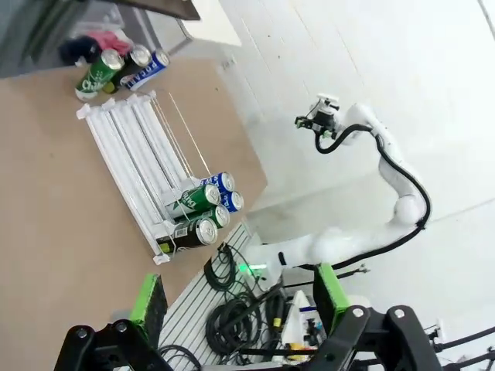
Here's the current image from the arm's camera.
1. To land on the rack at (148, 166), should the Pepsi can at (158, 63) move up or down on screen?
Down
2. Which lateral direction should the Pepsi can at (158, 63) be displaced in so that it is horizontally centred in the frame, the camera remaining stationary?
Right
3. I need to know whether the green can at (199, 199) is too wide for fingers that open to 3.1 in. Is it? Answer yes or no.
No
